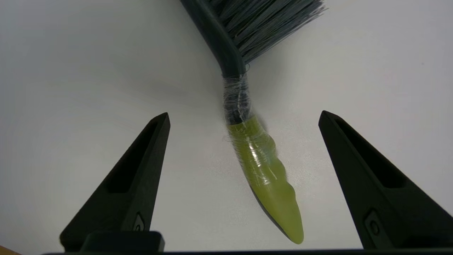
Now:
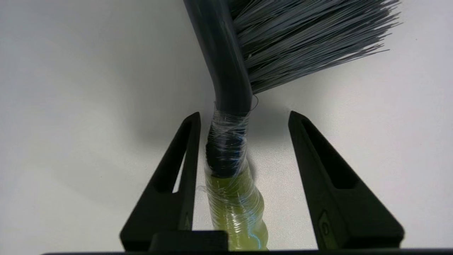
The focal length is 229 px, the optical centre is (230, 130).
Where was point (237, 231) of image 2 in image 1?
[258, 162]
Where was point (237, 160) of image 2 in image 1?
[244, 108]
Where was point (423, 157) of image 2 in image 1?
[399, 86]
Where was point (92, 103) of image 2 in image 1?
[141, 100]
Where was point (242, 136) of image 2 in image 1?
[245, 91]
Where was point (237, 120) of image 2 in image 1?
[238, 81]
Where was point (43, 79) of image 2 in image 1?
[108, 91]
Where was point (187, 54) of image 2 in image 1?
[197, 51]
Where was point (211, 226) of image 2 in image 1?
[242, 177]
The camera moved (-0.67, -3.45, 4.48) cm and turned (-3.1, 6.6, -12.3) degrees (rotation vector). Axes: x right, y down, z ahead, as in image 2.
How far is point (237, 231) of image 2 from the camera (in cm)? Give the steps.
Match in image 1: (258, 162)
Lens distortion: small
Corrected for the turn = (258, 162) rotated by (3.1, -6.6, 12.3) degrees = (226, 152)
Parallax in y = 152 - 231 = -79 px
Pixels from centre = 152 - 130 = 22 px
Depth = (focal length * move down - pixels from centre * move ahead) / parallax = (229 * (-3.45) - 22 * 4.48) / (-79) = (-790.05 - 98.56) / (-79) = -888.61 / (-79) = 11.2 cm
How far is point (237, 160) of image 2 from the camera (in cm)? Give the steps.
Match in image 1: (244, 108)
Lens distortion: small
Corrected for the turn = (244, 108) rotated by (3.1, -6.6, 12.3) degrees = (224, 96)
Parallax in y = 96 - 160 = -64 px
Pixels from centre = 96 - 130 = -34 px
Depth = (focal length * move down - pixels from centre * move ahead) / parallax = (229 * (-3.45) - (-34) * 4.48) / (-64) = (-790.05 - (-152.32)) / (-64) = -637.73 / (-64) = 10.0 cm
